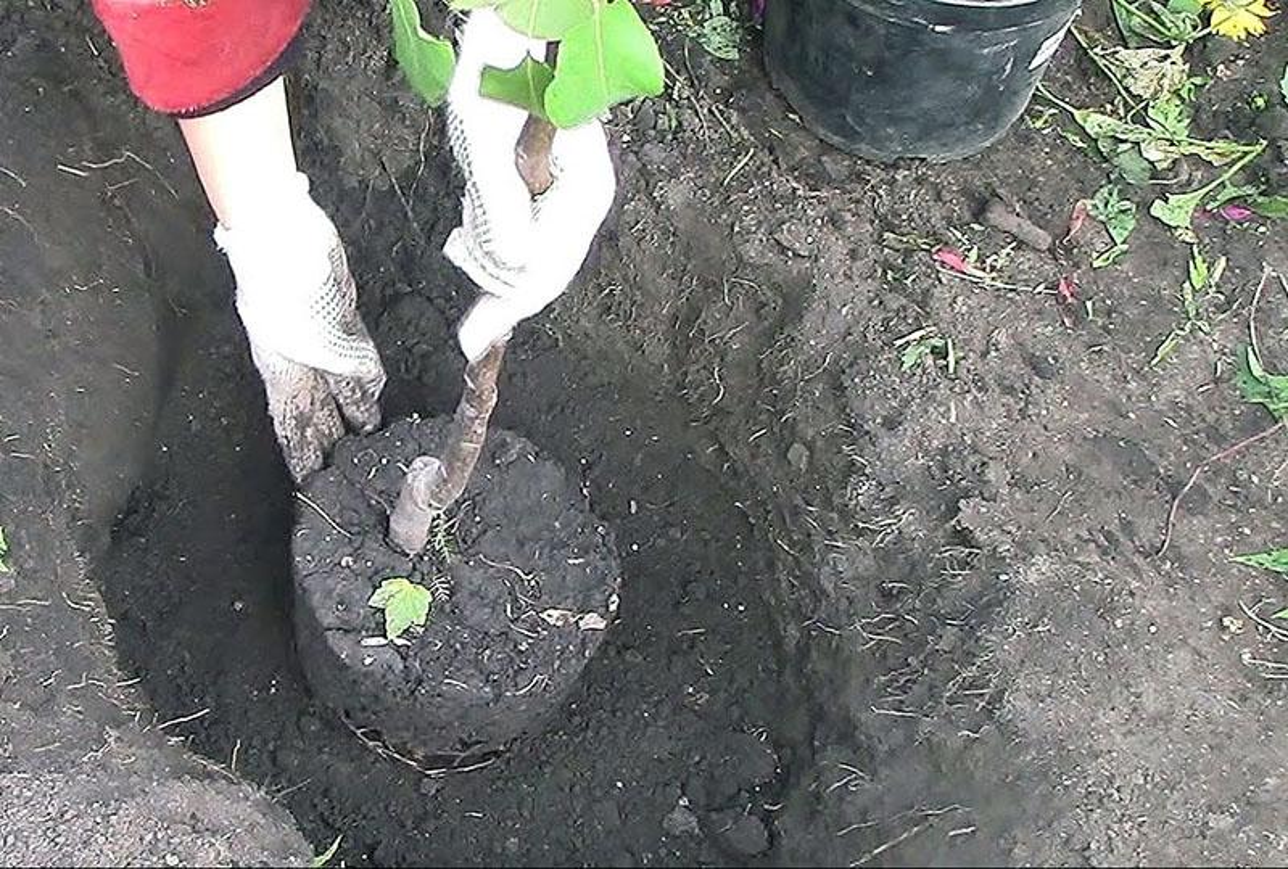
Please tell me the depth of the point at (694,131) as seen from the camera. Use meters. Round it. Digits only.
1.52
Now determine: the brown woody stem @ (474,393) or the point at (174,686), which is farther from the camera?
point at (174,686)
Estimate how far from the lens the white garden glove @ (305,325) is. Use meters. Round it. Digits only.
1.33
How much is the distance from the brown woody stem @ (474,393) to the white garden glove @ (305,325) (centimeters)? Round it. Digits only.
16
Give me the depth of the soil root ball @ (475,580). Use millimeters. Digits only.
1380
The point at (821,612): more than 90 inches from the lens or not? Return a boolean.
False
